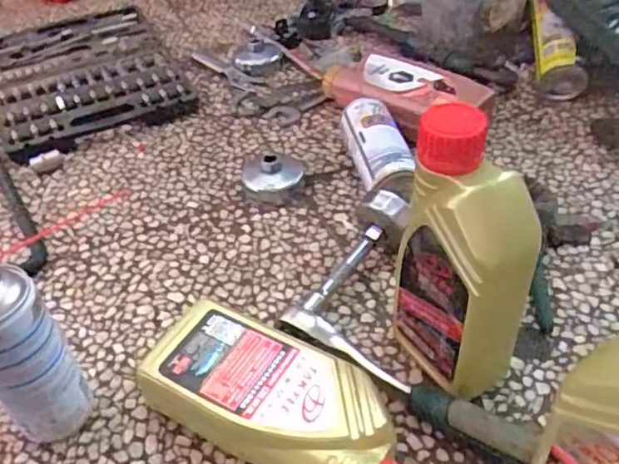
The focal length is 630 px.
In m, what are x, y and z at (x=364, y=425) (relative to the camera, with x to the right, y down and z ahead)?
(0.041, 0.144, 0.466)

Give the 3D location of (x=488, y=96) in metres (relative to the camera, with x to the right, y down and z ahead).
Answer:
(0.230, -0.174, 0.805)

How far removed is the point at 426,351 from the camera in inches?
21.85

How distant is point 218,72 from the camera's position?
943 mm

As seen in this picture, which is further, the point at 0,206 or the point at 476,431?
the point at 0,206

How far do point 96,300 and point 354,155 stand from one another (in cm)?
34.1

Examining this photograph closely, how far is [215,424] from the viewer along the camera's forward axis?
1.623ft

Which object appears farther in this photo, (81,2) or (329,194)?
(81,2)

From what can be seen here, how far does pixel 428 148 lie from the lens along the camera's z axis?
1.430 ft

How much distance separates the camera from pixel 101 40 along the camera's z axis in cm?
102.3

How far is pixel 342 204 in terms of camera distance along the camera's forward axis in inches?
29.36

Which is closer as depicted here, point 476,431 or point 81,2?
point 476,431

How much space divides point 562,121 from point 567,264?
0.903 feet

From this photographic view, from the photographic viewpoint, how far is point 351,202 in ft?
2.450

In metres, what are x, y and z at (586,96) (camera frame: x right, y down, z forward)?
(0.383, -0.187, 0.868)

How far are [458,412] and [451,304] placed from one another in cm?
8.9

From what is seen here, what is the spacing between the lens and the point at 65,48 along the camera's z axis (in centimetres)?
100.8

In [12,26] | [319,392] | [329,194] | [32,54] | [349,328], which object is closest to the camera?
[319,392]

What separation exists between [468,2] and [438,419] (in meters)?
0.660

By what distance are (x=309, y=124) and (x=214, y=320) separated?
0.412 metres

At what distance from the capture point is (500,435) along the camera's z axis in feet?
1.592

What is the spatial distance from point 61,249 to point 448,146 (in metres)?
0.474

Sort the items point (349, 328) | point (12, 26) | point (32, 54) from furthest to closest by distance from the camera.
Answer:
point (12, 26), point (32, 54), point (349, 328)
